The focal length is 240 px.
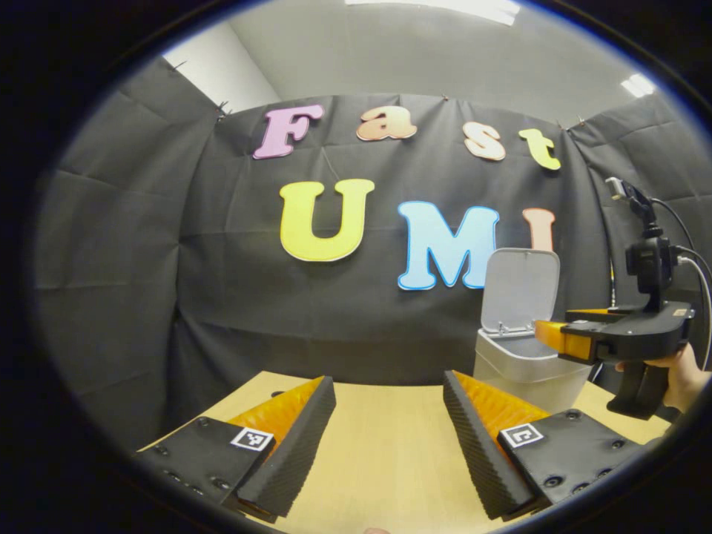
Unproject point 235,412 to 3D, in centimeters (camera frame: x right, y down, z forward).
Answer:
(-34.9, 44.8, 47.6)

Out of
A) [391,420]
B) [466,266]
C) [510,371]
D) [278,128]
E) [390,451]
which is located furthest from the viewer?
[278,128]

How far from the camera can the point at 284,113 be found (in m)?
0.901

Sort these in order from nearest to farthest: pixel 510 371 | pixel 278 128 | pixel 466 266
pixel 510 371 < pixel 466 266 < pixel 278 128

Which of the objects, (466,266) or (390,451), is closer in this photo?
(390,451)

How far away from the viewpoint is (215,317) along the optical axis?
0.821 m

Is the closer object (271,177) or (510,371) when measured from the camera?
(510,371)

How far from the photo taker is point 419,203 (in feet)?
2.587

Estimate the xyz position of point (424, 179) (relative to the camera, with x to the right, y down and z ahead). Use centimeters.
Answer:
(25.1, -38.0, 81.3)

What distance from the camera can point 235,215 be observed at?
85.2cm

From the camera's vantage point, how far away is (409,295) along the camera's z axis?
77.5cm

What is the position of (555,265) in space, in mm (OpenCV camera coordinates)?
(481, -8, 429)

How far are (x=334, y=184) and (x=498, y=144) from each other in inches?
30.53

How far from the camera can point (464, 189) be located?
801mm

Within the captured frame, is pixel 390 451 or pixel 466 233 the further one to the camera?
pixel 466 233

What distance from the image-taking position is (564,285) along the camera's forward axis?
730 millimetres

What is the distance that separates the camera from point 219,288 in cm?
82.8

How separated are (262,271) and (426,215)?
2.049ft

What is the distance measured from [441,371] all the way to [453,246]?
0.510m

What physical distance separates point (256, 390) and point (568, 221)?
149.6cm

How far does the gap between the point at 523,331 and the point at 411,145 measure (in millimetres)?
856

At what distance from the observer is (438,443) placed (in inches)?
14.59

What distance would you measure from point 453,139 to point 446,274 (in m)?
0.665
